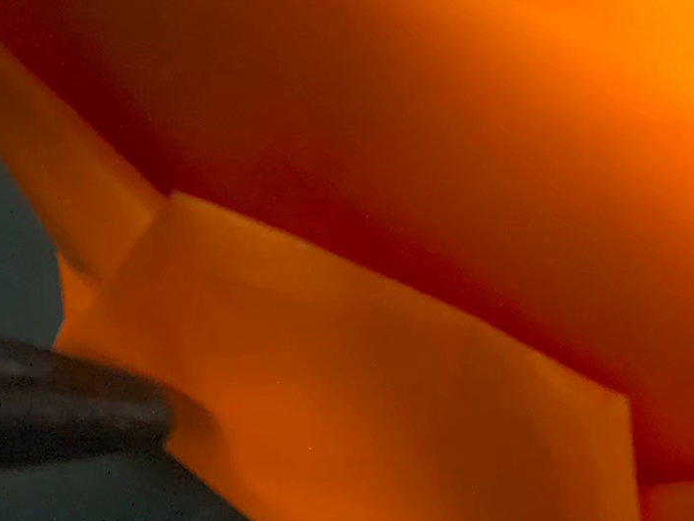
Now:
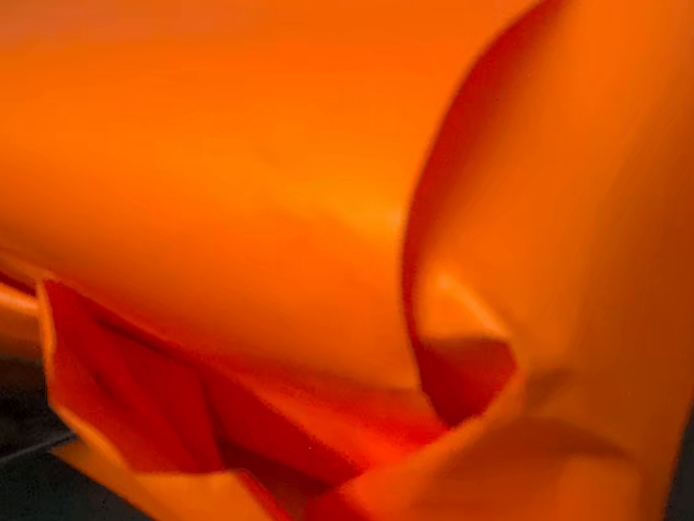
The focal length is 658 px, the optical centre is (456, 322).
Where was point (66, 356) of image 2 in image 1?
moved
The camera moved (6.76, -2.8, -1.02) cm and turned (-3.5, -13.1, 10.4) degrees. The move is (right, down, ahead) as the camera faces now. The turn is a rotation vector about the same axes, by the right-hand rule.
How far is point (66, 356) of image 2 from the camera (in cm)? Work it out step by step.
Same point in image 1: it moved, so can't triangulate
Depth by eye ≈ 8.7 cm
